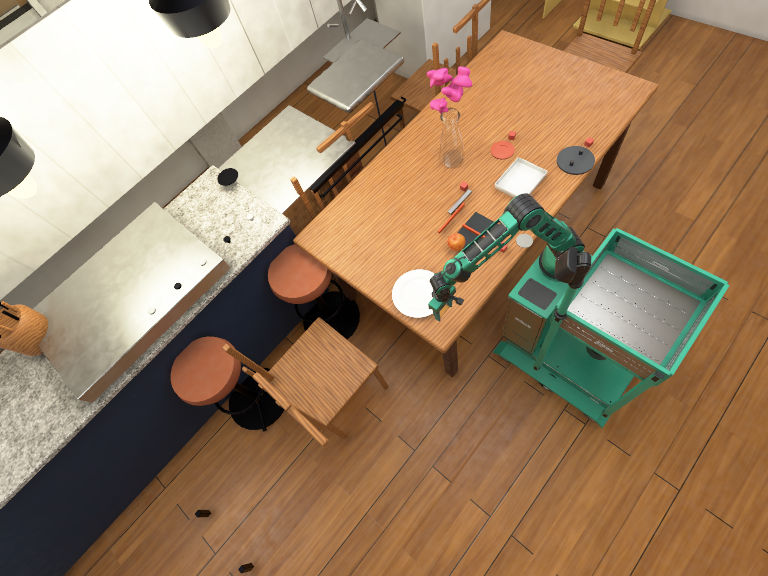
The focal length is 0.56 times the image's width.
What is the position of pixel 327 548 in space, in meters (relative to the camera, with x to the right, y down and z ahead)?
(-0.309, 1.425, 2.418)

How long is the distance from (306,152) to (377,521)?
6.925 ft

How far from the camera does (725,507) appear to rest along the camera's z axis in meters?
2.211

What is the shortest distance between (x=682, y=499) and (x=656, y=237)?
1.578 metres

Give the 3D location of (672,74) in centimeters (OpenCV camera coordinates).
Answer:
(228.0, -168.7, 349.2)

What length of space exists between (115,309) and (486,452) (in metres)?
2.076

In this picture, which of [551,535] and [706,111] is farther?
[706,111]

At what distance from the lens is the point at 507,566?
88.58 inches

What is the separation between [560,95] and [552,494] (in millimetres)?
2241

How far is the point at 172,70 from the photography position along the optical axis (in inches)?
93.22

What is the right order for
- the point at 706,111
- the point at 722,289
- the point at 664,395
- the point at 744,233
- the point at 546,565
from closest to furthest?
the point at 722,289 → the point at 546,565 → the point at 664,395 → the point at 744,233 → the point at 706,111

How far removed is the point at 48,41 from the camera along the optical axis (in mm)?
1910

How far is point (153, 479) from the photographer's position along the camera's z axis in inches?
107.95

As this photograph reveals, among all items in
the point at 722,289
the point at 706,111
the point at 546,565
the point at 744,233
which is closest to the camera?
the point at 722,289

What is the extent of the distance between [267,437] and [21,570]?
52.89 inches

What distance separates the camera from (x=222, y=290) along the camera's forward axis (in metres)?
2.287

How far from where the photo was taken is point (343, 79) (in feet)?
8.772

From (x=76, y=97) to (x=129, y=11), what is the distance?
475mm

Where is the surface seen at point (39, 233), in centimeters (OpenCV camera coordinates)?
(-179.5, -28.4, 230.3)

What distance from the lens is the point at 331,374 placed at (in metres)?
2.355

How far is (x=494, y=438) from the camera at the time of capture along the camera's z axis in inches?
99.48

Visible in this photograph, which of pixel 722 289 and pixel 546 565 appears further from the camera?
pixel 546 565

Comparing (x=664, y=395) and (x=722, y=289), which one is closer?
(x=722, y=289)
